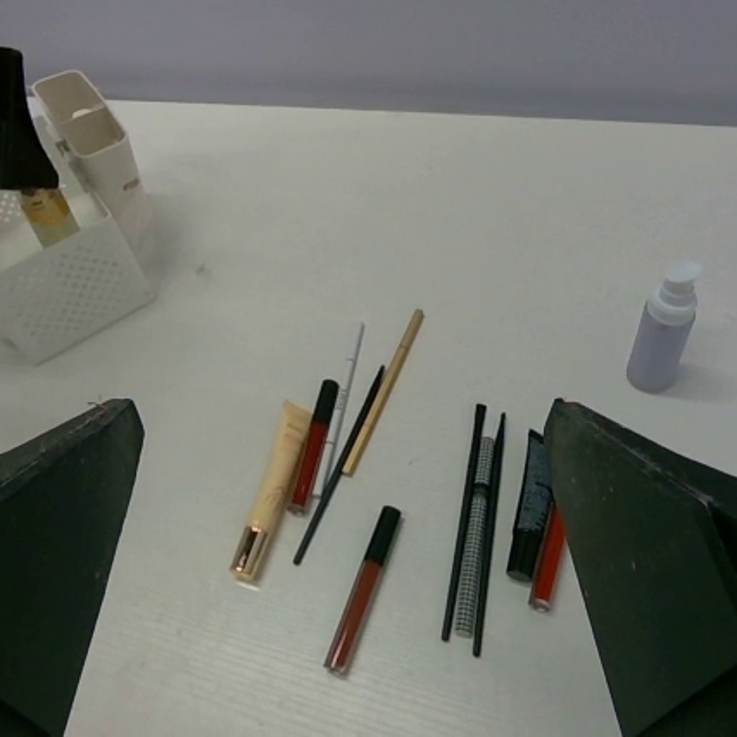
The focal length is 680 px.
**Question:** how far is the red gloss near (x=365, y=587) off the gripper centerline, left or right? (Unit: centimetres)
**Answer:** Looks like 1.6 centimetres right.

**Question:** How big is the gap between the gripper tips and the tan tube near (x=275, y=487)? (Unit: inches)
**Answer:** 12.8 inches, roughly.

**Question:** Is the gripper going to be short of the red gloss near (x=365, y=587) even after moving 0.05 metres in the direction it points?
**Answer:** Yes

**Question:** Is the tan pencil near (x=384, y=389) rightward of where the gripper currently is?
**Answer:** Yes

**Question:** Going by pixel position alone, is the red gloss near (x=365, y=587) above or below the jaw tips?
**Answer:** In the camera image, the red gloss near (x=365, y=587) is below the jaw tips.

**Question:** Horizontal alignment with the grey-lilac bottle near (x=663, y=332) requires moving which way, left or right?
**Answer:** The answer is right.

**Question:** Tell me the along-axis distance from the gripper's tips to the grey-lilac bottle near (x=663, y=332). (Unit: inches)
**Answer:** 7.7 inches or so.

